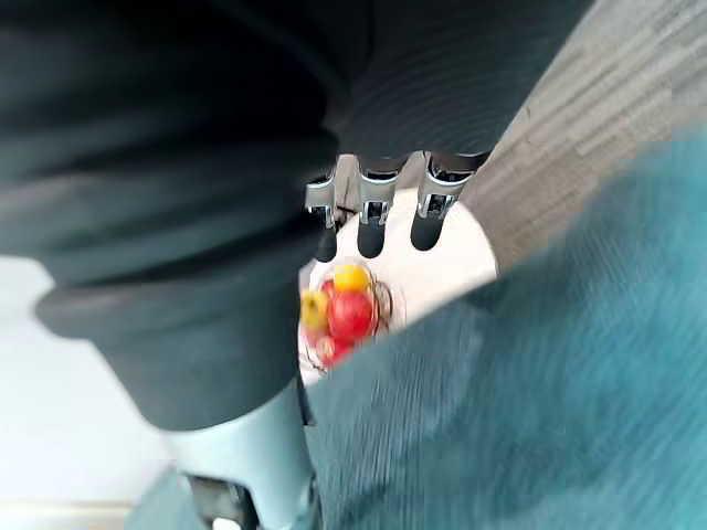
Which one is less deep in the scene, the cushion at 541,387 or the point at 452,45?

the point at 452,45

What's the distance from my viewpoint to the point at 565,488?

7.1 centimetres

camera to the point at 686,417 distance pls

6.5 centimetres

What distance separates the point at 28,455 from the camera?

59.2 centimetres

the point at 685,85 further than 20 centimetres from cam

yes

